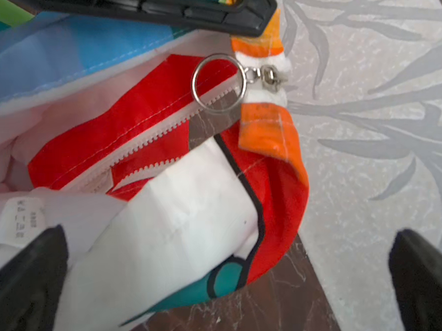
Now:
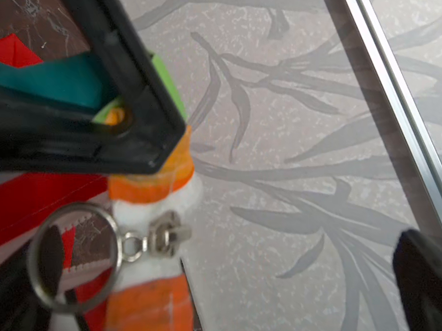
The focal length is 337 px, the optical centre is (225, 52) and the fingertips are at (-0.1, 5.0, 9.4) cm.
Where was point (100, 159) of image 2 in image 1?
[226, 23]
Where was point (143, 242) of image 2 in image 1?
[257, 73]
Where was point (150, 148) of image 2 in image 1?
[255, 18]
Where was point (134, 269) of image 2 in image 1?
[254, 93]
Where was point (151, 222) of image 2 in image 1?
[260, 66]
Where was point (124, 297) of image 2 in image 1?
[250, 107]
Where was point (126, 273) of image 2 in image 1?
[249, 94]
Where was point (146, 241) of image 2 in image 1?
[259, 72]
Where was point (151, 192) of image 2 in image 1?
[257, 49]
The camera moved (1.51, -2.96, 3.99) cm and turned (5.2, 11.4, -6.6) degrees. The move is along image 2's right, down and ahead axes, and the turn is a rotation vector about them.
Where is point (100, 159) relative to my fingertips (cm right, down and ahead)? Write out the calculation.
In image 1: (226, 23)
Lens distortion: small, but non-square pixels can throw off triangulation
Estimated depth ≈ 7.6 cm
Right of the camera = (x - centre x) * depth / focal length = (100 - 225) * 7.6 / 337 = -2.8 cm
Down from the camera = (y - centre y) * depth / focal length = (159 - 52) * 7.6 / 337 = 2.4 cm
Offset = (right, down, depth) - fingertips = (-2.8, 2.4, 7.6) - (-0.1, 5.0, 9.4) = (-2.7, -2.6, -1.8) cm
Is that point where the fingertips would close? no
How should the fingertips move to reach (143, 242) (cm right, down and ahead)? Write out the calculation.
In image 1: (257, 73)
Lens distortion: small
Corrected for the turn = (257, 73) rotated by (-5.2, -11.4, 6.6) degrees = (185, 104)
Parallax in y = 104 - 242 = -138 px
Pixels from centre = 104 - 52 = 52 px
Depth = (focal length * move down - pixels from centre * move ahead) / parallax = (337 * (-2.96) - 52 * 3.99) / (-138) = (-997.52 - 207.48) / (-138) = -1205 / (-138) = 8.7 cm
Right of the camera ≈ -2.1 cm
Down from the camera ≈ 4.6 cm
Offset = (right, down, depth) - fingertips = (-2.1, 4.6, 8.7) - (-0.1, 5.0, 9.4) = (-2.0, -0.4, -0.7) cm
Is that point where the fingertips would close? maybe
